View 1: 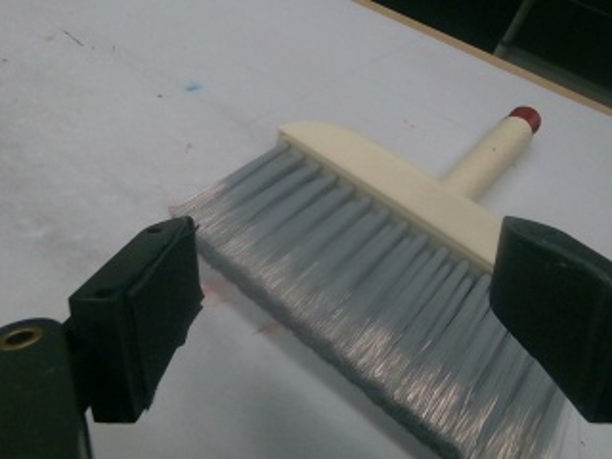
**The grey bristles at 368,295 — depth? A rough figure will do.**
152 mm

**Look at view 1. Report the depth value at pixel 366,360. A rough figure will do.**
137 mm

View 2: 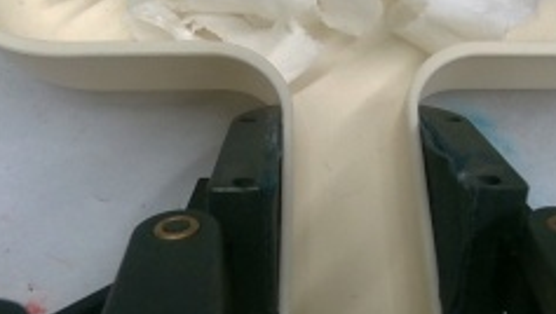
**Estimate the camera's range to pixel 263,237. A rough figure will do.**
75 mm

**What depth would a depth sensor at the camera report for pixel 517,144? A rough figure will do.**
123 mm

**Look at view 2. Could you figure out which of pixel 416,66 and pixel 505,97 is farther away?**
pixel 505,97

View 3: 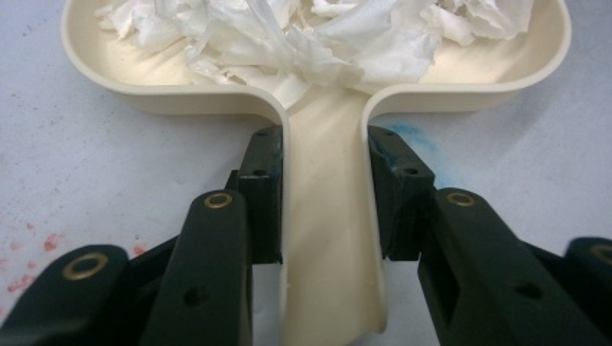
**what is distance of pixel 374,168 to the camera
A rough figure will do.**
88 mm

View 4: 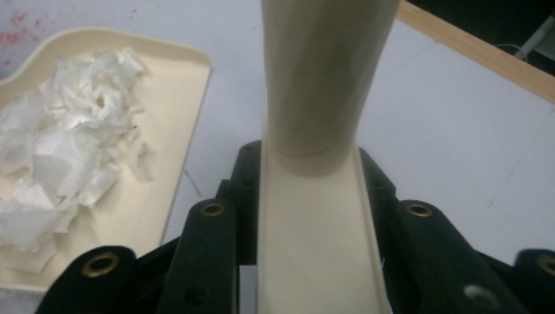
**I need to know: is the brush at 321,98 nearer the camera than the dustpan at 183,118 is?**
yes

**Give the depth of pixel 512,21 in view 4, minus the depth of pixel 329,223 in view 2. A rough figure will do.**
1138 mm

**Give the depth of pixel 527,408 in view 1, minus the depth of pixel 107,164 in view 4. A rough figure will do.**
-33 mm

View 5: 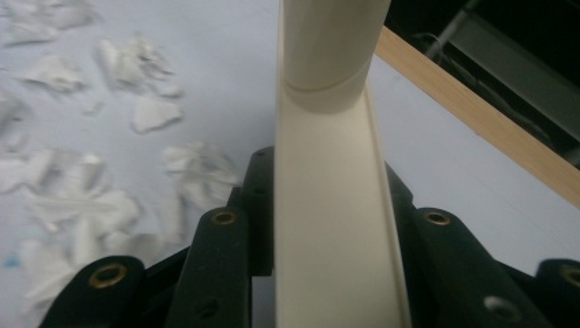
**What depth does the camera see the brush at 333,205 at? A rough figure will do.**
77 mm

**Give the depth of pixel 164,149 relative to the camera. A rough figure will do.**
153 mm

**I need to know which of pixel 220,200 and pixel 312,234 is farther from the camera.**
pixel 220,200

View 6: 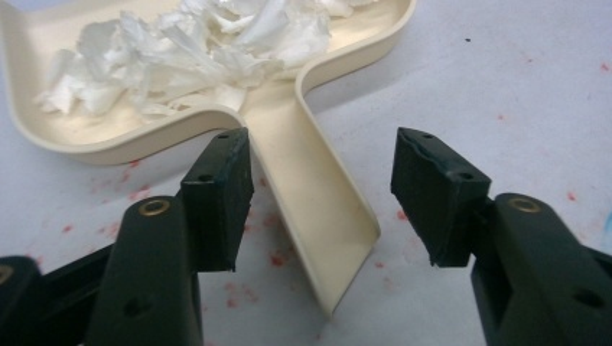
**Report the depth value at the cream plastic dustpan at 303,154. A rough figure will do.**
131 mm

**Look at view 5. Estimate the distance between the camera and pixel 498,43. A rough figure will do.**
1221 mm

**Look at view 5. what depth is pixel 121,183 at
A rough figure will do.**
137 mm

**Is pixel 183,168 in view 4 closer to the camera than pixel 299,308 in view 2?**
no

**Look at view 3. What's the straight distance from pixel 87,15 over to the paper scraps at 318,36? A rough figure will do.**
80 mm

